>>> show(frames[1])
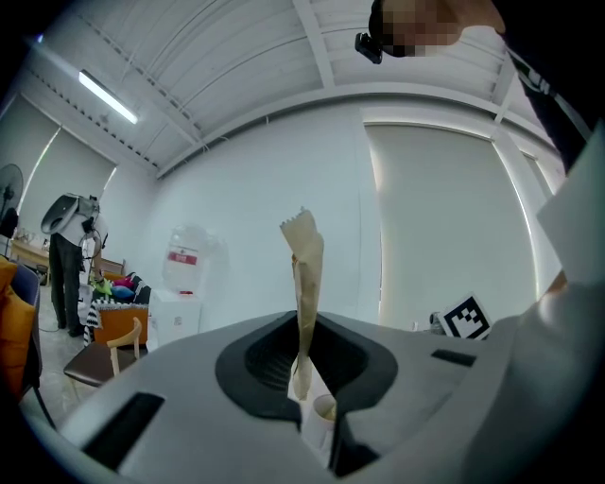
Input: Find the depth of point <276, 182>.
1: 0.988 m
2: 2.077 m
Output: 1
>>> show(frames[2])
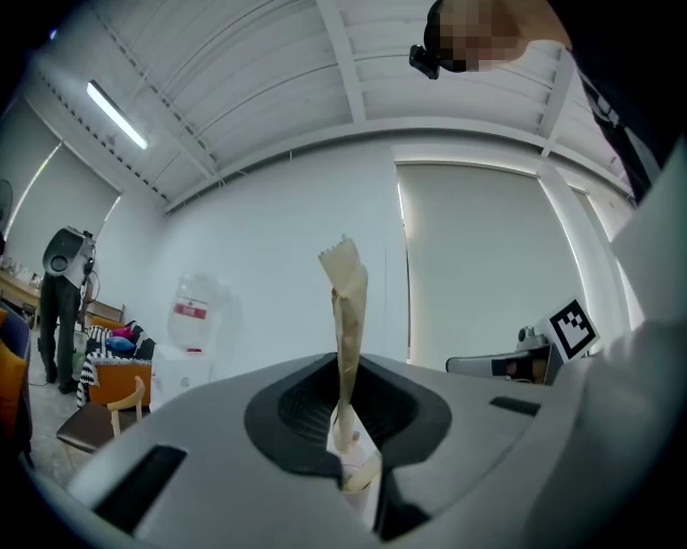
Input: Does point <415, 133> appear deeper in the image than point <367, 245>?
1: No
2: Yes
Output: 2
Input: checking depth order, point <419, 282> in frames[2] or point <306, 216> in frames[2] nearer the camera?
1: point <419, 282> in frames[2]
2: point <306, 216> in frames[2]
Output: 1
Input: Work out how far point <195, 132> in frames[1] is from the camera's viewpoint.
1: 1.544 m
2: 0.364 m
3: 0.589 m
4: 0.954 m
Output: 1
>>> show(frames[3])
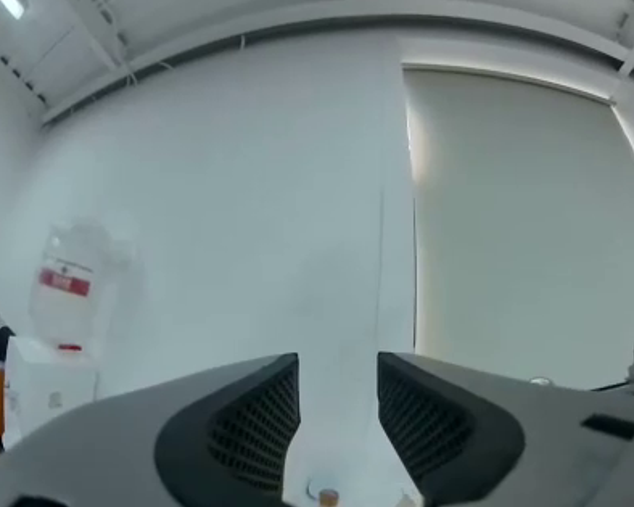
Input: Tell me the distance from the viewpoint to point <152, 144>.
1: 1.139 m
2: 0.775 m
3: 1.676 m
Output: 1
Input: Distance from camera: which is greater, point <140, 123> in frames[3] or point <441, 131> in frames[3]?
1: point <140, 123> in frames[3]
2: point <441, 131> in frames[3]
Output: 1
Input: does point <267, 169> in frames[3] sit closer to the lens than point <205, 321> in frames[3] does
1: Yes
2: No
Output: 2
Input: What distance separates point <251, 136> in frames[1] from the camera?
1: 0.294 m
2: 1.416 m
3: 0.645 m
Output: 2
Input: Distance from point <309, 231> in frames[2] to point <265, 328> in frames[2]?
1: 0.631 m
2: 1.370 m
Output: 1
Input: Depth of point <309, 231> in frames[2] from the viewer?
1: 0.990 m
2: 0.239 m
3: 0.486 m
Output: 1
